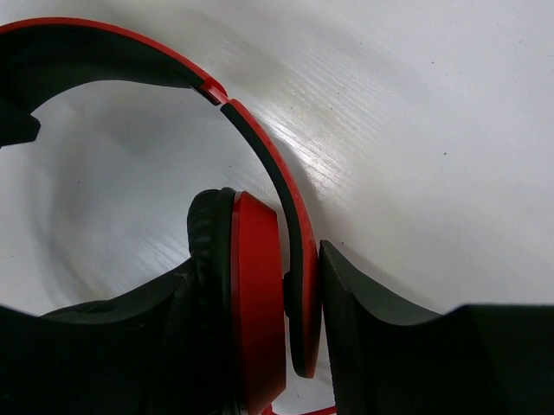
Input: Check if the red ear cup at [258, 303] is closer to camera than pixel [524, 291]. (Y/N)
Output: Y
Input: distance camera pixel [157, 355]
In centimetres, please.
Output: about 7.2 centimetres
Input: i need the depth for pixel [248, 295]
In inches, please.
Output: about 4.2 inches
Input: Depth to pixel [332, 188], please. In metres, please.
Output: about 0.175 metres
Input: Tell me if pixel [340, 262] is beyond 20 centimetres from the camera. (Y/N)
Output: N
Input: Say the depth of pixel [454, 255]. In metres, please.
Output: about 0.164 metres
